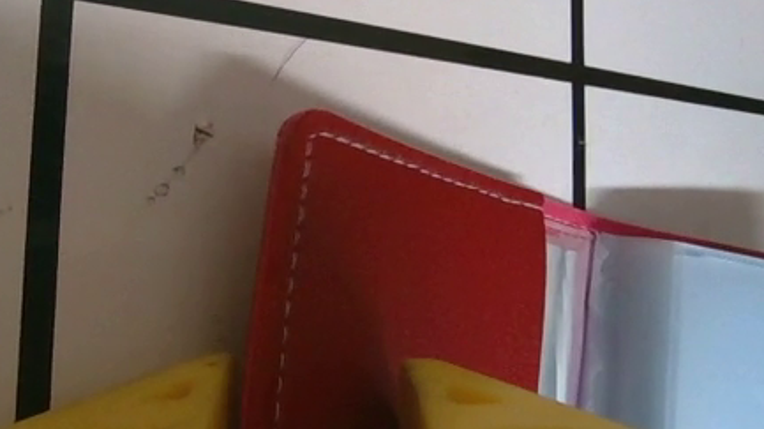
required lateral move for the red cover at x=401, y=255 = right
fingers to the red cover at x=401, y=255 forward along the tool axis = 1.3 cm
